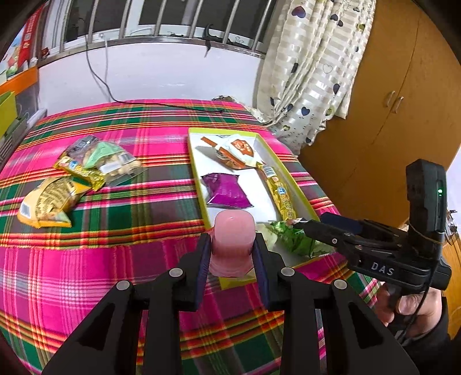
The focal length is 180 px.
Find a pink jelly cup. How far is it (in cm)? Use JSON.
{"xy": [235, 228], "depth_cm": 10.1}
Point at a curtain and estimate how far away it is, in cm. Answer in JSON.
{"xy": [311, 72], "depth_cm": 59.3}
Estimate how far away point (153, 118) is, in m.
0.386
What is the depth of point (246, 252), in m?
0.106
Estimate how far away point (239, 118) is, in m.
0.499
